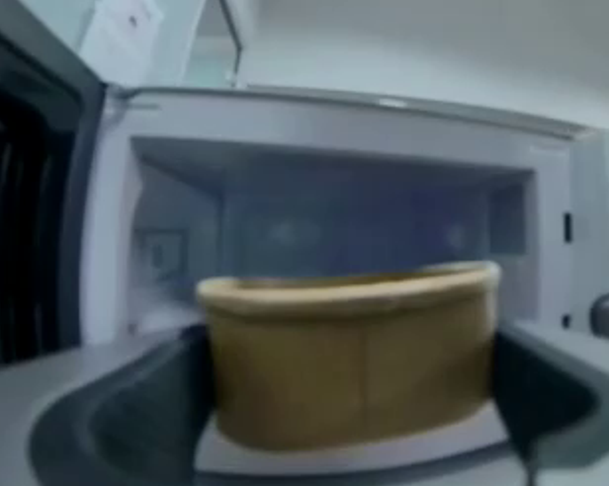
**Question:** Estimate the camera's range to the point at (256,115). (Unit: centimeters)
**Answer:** About 15.9 centimeters from the camera.

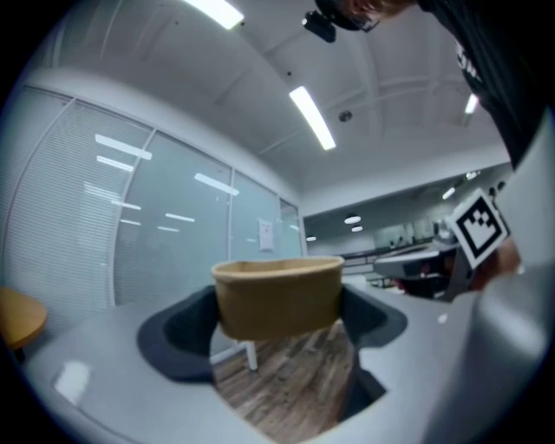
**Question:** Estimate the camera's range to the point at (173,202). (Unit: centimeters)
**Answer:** About 101.6 centimeters from the camera.

